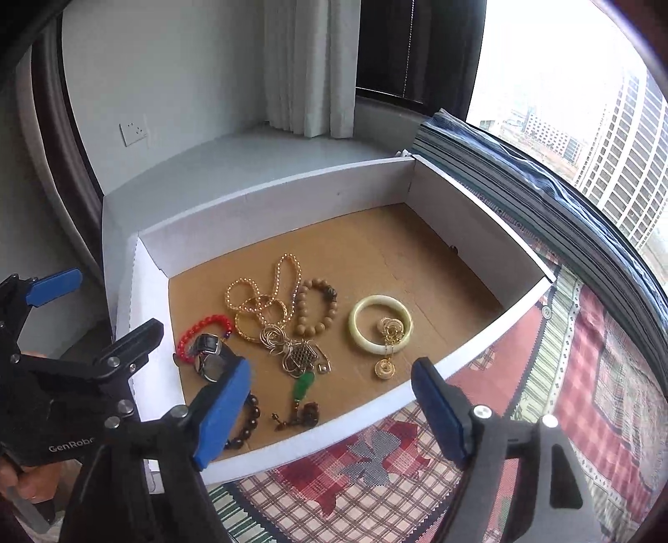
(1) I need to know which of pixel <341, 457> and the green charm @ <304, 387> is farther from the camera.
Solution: The green charm @ <304, 387>
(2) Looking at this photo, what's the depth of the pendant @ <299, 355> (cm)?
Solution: Roughly 27.8 cm
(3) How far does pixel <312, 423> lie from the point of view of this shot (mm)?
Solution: Roughly 236 mm
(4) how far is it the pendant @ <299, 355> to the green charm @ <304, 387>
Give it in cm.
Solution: Roughly 3.7 cm
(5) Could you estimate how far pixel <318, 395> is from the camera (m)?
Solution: Roughly 0.261 m
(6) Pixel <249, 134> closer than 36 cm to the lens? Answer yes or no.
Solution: No
